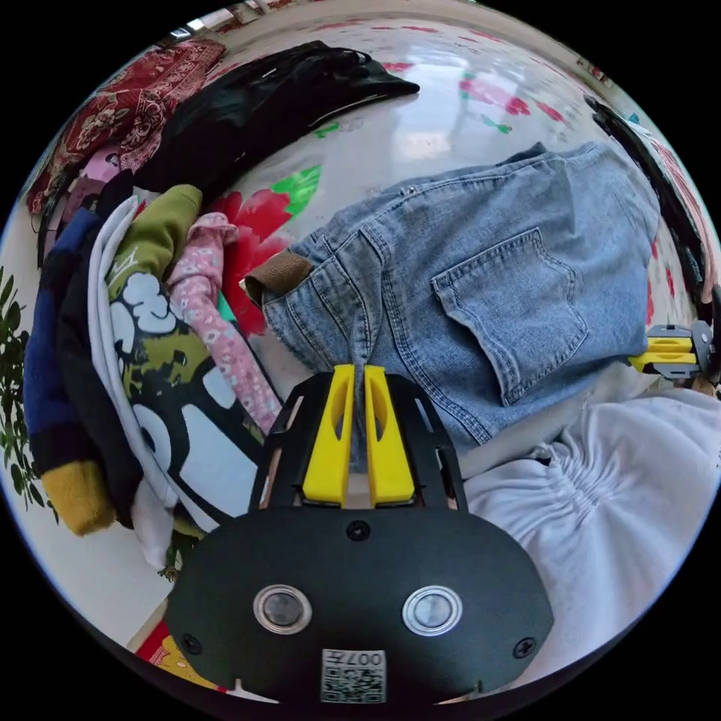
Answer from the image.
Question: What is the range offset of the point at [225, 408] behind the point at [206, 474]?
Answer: 2.6 cm

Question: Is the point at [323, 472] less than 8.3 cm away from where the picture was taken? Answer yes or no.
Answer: Yes

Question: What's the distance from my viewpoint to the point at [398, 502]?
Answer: 6.0 cm

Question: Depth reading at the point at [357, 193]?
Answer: 17.0 cm

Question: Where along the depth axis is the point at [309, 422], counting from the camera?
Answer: 8.4 cm

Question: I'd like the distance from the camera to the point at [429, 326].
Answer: 15.8 cm

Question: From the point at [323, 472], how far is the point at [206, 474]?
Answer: 9.8 cm

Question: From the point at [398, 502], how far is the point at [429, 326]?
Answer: 13.0 cm

